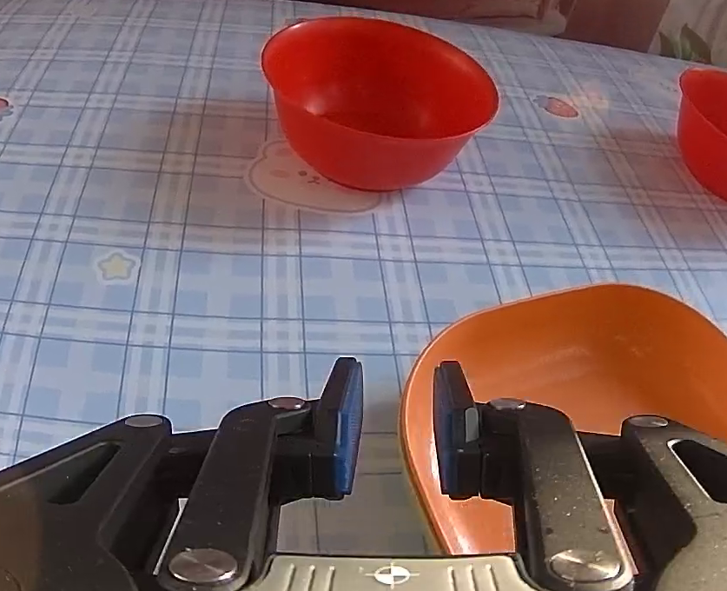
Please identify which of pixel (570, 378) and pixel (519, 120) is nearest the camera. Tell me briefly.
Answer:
Of pixel (570, 378) and pixel (519, 120), the lower depth value goes to pixel (570, 378).
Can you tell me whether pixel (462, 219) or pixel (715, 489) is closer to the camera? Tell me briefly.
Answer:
Between pixel (462, 219) and pixel (715, 489), the one more in the foreground is pixel (715, 489).
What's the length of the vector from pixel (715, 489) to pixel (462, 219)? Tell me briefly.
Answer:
A string stretched from pixel (715, 489) to pixel (462, 219) would measure 21.8 centimeters.
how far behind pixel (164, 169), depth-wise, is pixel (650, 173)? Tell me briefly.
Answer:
Pixel (650, 173) is more remote from the camera than pixel (164, 169) by 6.7 centimeters.
